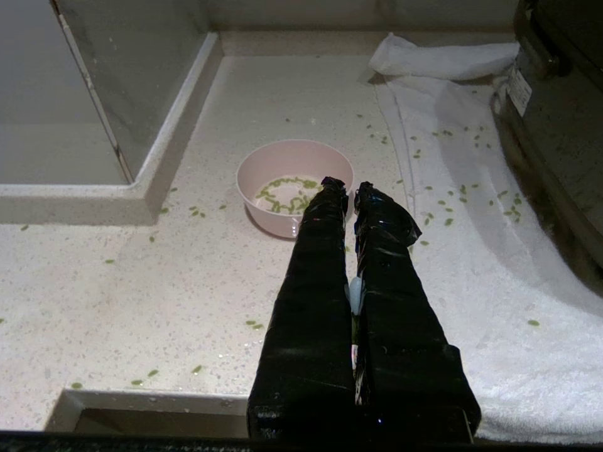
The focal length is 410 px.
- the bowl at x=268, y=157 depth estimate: 45.5 cm
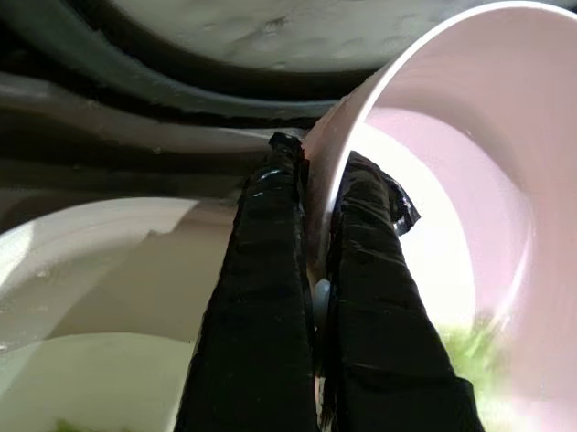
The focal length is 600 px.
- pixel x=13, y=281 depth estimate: 18.7 cm
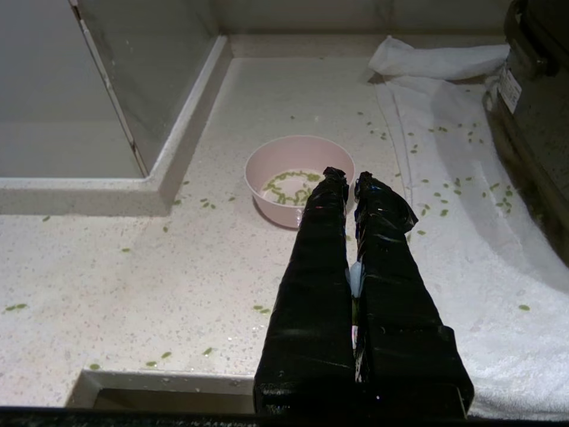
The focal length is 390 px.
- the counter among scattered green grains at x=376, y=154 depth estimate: 49.8 cm
